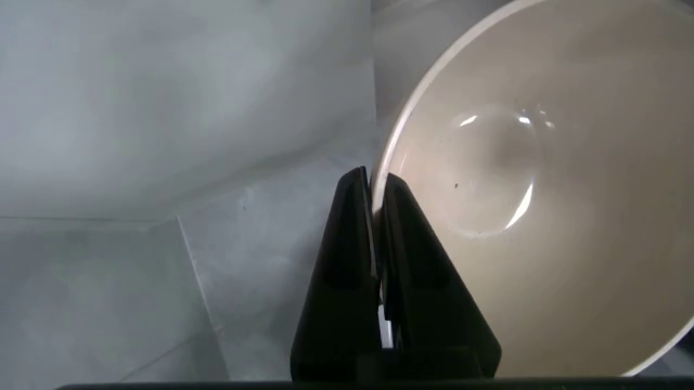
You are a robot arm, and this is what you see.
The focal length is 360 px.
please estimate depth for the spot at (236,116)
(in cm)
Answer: 33.0cm
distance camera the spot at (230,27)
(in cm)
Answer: 21.0cm
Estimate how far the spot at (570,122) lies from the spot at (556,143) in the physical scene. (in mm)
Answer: 11mm
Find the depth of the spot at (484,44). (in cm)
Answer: 12.5cm
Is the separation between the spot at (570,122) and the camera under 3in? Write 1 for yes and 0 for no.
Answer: 0
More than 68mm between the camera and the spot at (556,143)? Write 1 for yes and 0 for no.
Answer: 1
